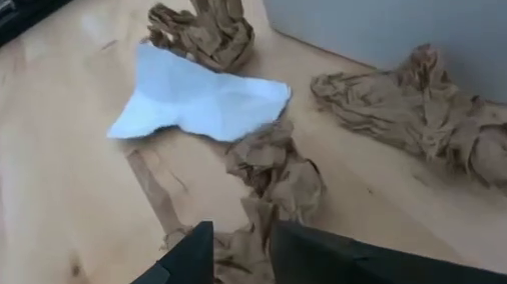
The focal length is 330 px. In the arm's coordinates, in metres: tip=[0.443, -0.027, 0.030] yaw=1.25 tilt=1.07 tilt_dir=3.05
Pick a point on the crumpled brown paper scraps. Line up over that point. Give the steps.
Crumpled brown paper scraps: pixel (274, 200)
Spot straight below the gripper: (259, 258)
Error right in the picture ≈ 0.012 m
Error up in the picture ≈ 0.015 m
Picture right, in the arm's axes = (cos(yaw), sin(yaw)) = (cos(1.25), sin(1.25)) = (0.315, 0.949)
Picture up, in the arm's axes = (-sin(yaw), cos(yaw)) = (-0.949, 0.315)
Move = error right × picture right + error up × picture up = 0.012 × (0.315, 0.949) + 0.015 × (-0.949, 0.315) = (-0.010, 0.016) m
New position = tip + move = (0.443, -0.027) + (-0.010, 0.016) = (0.433, -0.011) m
Length of the move = √((-0.010)² + 0.016²) = 0.019 m
Already lined up (within 0.02 m)? 0.019 < 0.02, so yes
